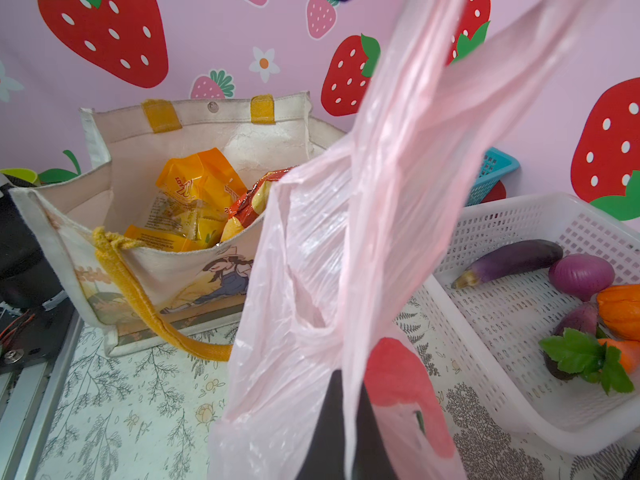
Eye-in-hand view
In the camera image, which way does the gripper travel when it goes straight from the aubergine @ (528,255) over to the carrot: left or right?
right

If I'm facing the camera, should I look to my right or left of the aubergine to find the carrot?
left

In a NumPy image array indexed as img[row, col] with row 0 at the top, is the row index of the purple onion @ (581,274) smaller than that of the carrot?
yes

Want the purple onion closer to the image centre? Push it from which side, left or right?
right

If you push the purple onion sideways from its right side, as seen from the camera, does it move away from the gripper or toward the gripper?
toward the gripper

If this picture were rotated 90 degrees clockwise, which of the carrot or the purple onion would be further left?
the carrot

